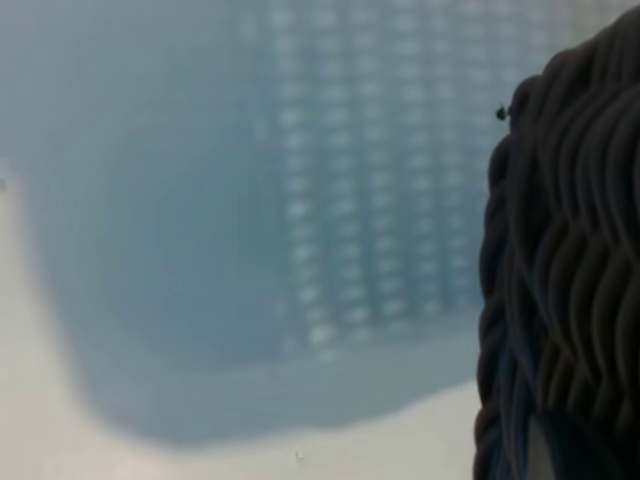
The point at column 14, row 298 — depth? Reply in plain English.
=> 0.236 meters.
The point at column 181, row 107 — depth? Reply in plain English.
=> 0.249 meters.
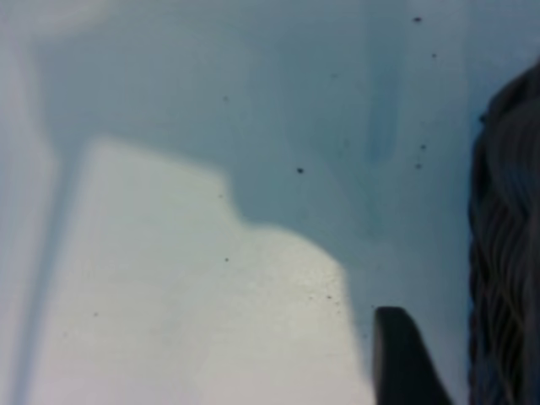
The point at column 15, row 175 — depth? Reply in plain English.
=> 0.189 meters.
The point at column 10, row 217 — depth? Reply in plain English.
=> 0.197 meters.
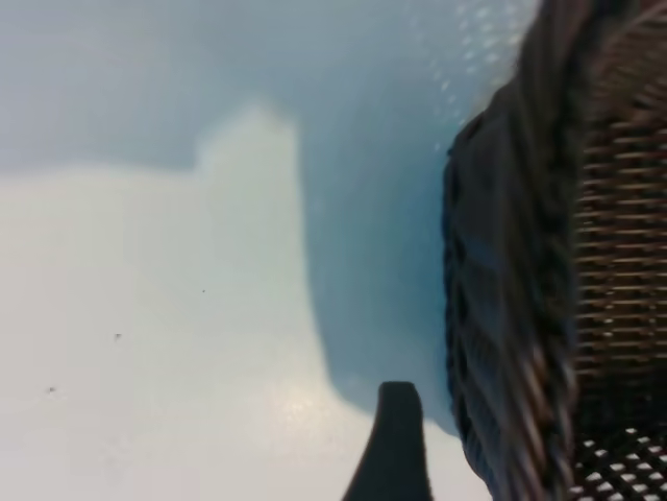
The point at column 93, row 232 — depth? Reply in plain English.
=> 0.231 meters.
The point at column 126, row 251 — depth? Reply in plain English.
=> 0.237 meters.
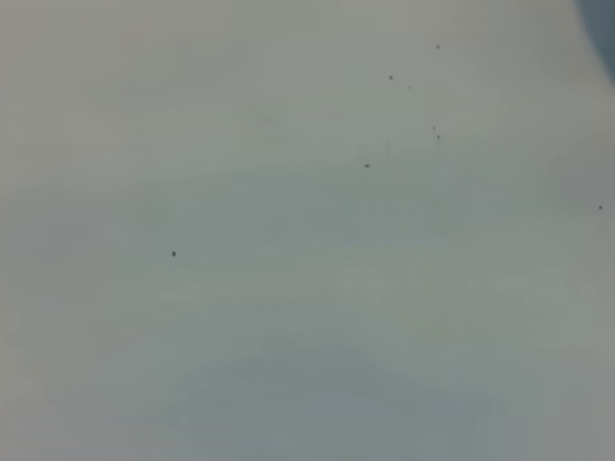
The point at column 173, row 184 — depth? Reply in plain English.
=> 0.440 meters.
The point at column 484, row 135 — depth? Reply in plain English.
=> 0.447 meters.
